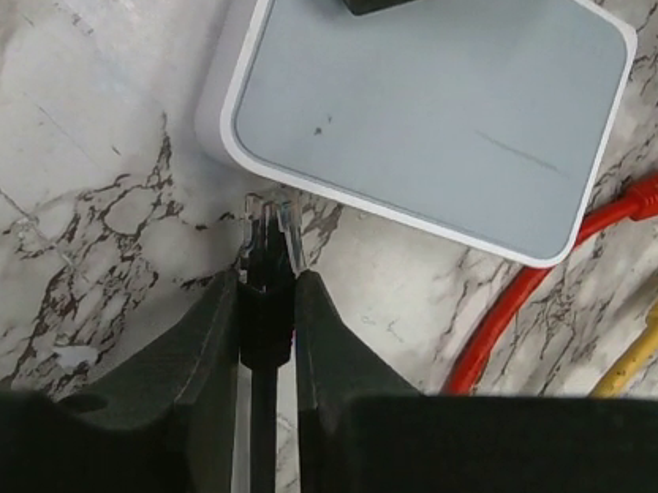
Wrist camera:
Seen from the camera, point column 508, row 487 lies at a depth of 3.2 centimeters.
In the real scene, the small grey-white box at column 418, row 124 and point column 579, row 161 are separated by 5.1 centimeters, point to point.
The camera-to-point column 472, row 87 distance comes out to 14.5 centimeters.
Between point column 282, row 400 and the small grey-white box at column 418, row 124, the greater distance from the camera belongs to point column 282, row 400.
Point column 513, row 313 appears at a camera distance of 18.9 centimeters.
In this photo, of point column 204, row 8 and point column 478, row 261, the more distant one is point column 478, row 261.
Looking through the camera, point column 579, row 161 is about 16.5 centimeters away.
